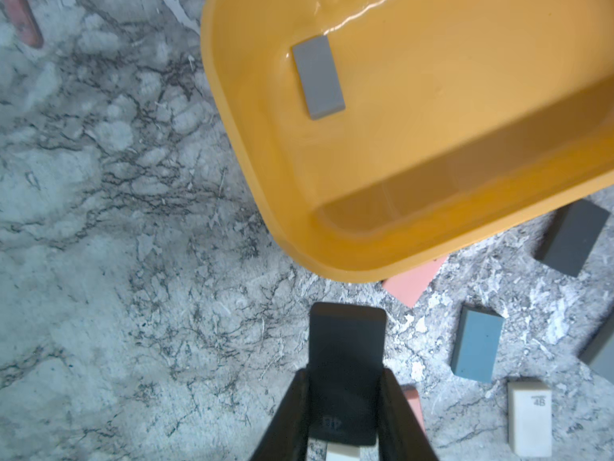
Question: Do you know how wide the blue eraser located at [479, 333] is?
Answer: 2.6 cm

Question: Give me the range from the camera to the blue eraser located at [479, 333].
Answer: 17.9 cm

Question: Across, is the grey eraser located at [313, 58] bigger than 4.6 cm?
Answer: no

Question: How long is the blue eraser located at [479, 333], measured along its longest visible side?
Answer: 4.5 cm

